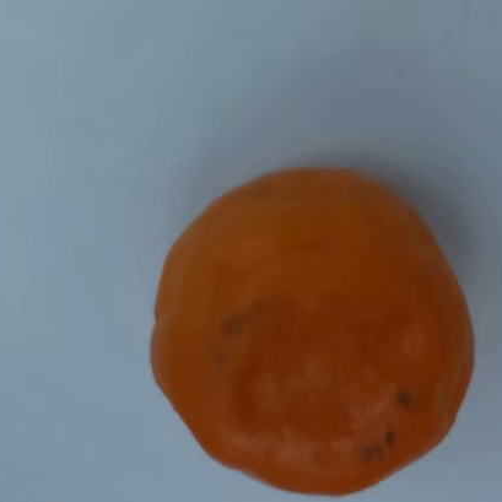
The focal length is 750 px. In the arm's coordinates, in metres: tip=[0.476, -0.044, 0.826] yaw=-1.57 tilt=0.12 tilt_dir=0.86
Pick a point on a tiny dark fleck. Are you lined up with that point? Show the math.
Tiny dark fleck: at (406, 401)
Where the gripper would land: (248, 337)
Offset right in the picture ≈ 0.035 m
Offset up in the picture ≈ -0.014 m
Picture right, in the arm's axes = (cos(yaw), sin(yaw)) = (cos(-1.57), sin(-1.57)) = (0.001, -1.000)
Picture up, in the arm's axes = (-sin(yaw), cos(yaw)) = (1.000, 0.001)
Move = offset right × picture right + offset up × picture up = 0.035 × (0.001, -1.000) + (-0.014) × (1.000, 0.001) = (-0.014, -0.035) m
Target = tip + move = (0.476, -0.044) + (-0.014, -0.035) = (0.462, -0.079) m
Length of the move = √((-0.014)² + (-0.035)²) = 0.038 m
Lined up (within 0.02 m)? 0.038 ≥ 0.02, so no
